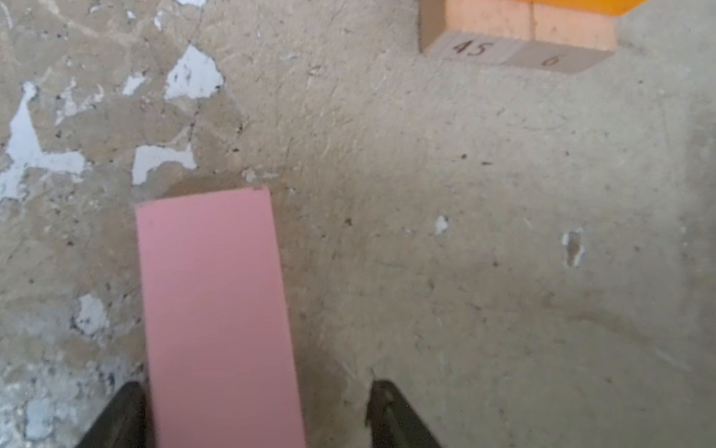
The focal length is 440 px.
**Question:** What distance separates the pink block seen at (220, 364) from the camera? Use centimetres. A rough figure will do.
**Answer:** 9

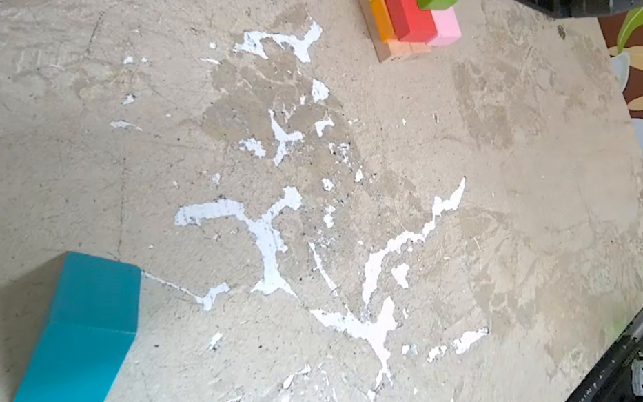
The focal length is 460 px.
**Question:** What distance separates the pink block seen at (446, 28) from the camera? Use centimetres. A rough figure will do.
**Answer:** 33

